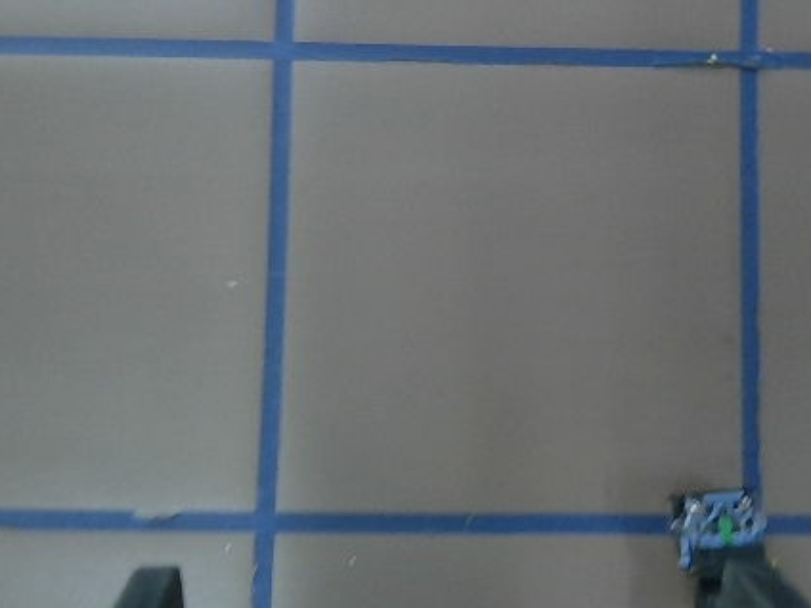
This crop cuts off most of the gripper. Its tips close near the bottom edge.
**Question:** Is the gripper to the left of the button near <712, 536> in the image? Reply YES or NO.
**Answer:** YES

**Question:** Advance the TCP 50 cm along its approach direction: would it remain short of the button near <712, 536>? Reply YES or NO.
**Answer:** NO

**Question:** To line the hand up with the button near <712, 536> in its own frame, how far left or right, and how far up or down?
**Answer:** 13.7 cm right, then 9.1 cm down

